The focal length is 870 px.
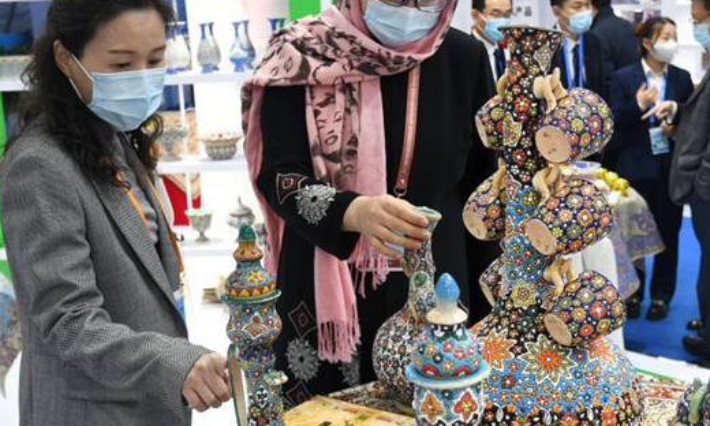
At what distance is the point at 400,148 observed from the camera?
5.68 feet

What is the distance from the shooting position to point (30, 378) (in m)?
1.58

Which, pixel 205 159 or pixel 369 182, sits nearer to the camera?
pixel 369 182

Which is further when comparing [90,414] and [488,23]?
[488,23]

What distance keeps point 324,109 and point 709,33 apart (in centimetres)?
295

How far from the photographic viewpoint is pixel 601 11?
18.0 feet

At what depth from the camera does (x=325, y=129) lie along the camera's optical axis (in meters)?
1.72

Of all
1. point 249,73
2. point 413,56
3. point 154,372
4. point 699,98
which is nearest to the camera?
point 154,372

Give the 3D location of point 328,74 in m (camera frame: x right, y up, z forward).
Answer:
(-0.05, 0.27, 1.71)

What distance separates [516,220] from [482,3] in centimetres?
402

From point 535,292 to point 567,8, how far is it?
439cm

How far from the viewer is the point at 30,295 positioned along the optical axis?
146 centimetres

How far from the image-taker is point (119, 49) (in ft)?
5.07

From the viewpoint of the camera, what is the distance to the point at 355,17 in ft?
5.82

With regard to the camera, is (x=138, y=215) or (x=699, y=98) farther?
(x=699, y=98)

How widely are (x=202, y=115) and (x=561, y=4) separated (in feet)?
7.47

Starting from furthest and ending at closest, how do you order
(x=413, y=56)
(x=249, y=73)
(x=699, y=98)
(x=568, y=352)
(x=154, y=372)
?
1. (x=249, y=73)
2. (x=699, y=98)
3. (x=413, y=56)
4. (x=154, y=372)
5. (x=568, y=352)

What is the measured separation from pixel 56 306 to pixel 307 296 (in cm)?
52

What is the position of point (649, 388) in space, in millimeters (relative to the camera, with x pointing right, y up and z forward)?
(569, -339, 1665)

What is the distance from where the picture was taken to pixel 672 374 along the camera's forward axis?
12.2 ft

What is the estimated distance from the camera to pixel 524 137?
3.94ft

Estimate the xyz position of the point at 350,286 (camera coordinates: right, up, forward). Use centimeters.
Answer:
(-1, -14, 172)

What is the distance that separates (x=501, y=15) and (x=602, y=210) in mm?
4024
